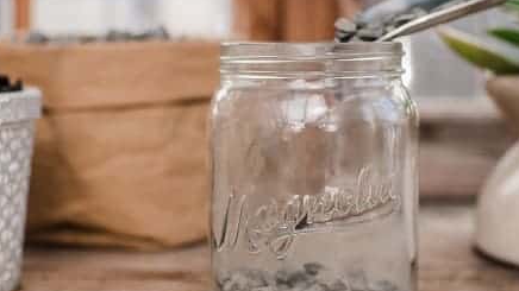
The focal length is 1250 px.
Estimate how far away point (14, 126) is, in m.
0.635
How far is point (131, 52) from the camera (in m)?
0.716
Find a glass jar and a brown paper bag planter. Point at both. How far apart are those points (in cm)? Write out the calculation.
Glass jar: pixel (314, 188), depth ≈ 61.0 cm
Brown paper bag planter: pixel (117, 139), depth ≈ 72.1 cm
Gap in the image plane ≈ 11.6 cm
Depth gap = 72.1 - 61.0 = 11.1 cm
Total distance = sqrt(gap in the image plane^2 + depth gap^2) = sqrt(11.6^2 + 11.1^2) = 16.1 cm
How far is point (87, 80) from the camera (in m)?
0.714
